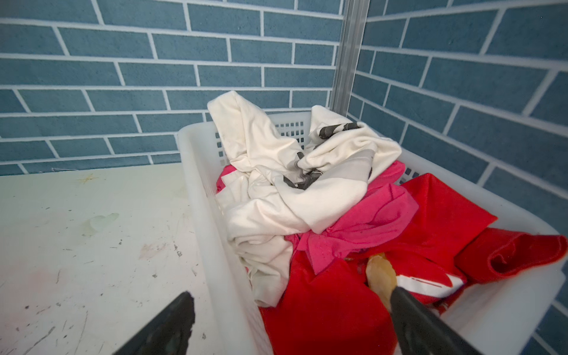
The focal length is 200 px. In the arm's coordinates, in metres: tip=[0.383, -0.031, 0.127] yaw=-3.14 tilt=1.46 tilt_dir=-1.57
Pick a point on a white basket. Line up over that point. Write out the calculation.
White basket: pixel (197, 184)
Going straight down, the gripper lands: below the image
Offset right in the image ≈ -0.082 m
Offset up in the image ≈ 0.103 m
Image right, in the arm's axes = (cos(yaw), sin(yaw)) = (cos(-3.14), sin(-3.14)) = (-1.000, -0.002)
Image up, in the arm's axes = (-sin(yaw), cos(yaw)) = (0.002, -1.000)
Move = offset right × image right + offset up × image up = -0.082 × (-1.000, -0.002) + 0.103 × (0.002, -1.000) = (0.082, -0.103) m
Goal = tip + move = (0.383, -0.031) + (0.082, -0.103) = (0.465, -0.134) m
Length of the move = √(0.082² + (-0.103)²) = 0.132 m
Lined up already (within 0.02 m)? 0.132 ≥ 0.02, so no
